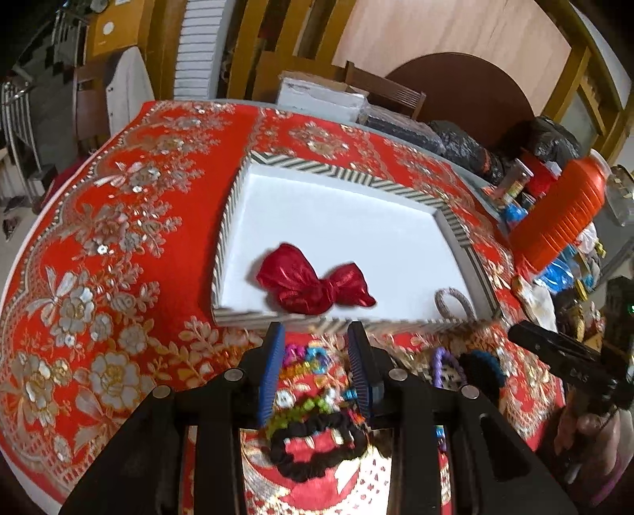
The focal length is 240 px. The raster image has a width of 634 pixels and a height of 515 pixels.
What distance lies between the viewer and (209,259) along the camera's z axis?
219mm

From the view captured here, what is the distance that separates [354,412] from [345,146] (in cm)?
48.0

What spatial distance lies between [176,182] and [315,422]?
313 mm

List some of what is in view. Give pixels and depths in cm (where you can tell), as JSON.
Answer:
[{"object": "purple bead bracelet", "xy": [438, 367]}, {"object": "red bow", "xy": [313, 283], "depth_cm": 20.7}, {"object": "black scrunchie", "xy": [317, 444], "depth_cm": 14.8}, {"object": "pale braided bracelet", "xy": [454, 303]}, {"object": "orange ribbed bottle", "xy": [563, 210]}]

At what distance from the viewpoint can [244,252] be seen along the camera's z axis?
0.764ft

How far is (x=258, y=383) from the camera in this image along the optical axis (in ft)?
0.246

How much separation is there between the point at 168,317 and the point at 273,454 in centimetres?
13.5

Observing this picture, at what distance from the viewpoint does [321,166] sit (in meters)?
0.317

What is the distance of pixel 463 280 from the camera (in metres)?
0.312

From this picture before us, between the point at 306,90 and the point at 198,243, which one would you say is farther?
the point at 306,90

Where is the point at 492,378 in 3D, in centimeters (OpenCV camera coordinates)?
(18.8, 12.1, 19.1)

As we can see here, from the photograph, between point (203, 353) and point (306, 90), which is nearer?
point (203, 353)

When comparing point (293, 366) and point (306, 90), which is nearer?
point (293, 366)

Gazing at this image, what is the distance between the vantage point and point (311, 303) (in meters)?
0.187

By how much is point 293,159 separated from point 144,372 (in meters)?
0.296

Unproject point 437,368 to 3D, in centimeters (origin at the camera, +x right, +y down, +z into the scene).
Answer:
(11.0, 9.4, 19.1)

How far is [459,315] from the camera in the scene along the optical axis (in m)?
0.267

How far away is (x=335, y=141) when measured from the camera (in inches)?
18.62
